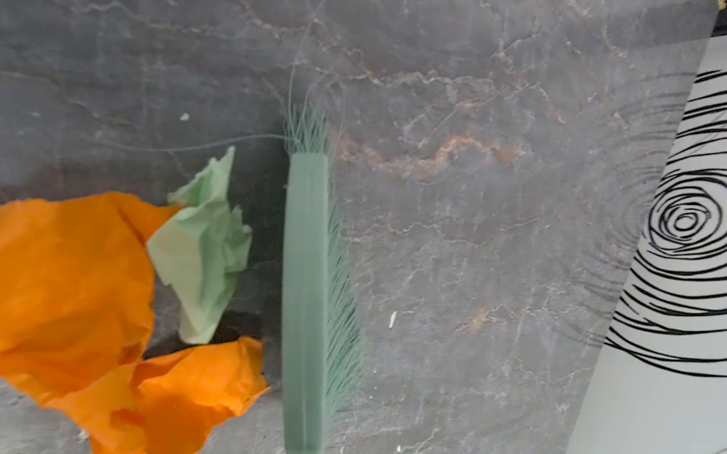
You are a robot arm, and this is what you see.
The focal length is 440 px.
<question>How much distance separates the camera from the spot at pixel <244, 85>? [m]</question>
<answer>0.161 m or so.</answer>
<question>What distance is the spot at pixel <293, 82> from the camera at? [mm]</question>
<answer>176 mm from the camera.</answer>
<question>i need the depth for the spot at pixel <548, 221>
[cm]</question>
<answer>About 34.4 cm from the camera.</answer>
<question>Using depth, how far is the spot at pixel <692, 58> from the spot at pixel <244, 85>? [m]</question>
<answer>Roughly 0.498 m in a straight line.</answer>
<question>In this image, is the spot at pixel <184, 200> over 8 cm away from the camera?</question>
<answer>yes</answer>
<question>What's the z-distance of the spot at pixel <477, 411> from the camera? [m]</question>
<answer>0.316 m or so.</answer>
